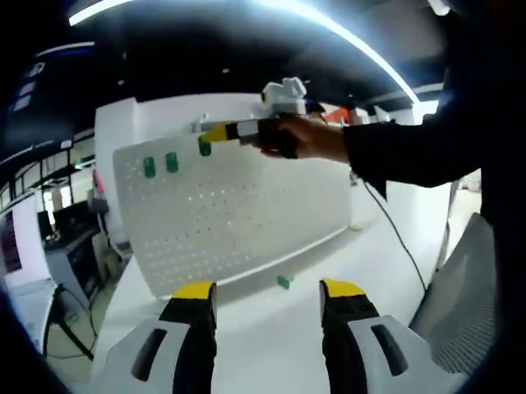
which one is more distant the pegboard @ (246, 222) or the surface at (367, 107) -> surface at (367, 107)
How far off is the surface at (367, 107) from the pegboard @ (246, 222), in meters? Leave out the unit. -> 5.310
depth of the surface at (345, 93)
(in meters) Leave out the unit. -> 3.203
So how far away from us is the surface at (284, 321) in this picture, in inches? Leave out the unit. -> 10.3
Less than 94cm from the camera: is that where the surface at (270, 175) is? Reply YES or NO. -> YES
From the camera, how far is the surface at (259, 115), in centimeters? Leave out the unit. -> 292.6
